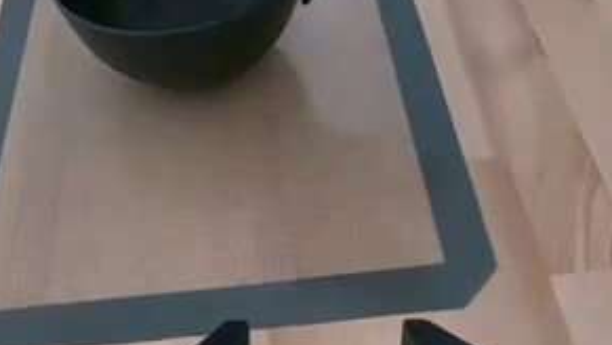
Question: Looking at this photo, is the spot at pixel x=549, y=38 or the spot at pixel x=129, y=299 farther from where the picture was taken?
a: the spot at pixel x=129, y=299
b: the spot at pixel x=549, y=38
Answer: b

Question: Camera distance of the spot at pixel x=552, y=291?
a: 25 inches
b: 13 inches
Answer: b

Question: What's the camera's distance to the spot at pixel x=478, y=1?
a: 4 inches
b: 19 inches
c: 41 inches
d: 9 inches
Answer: b

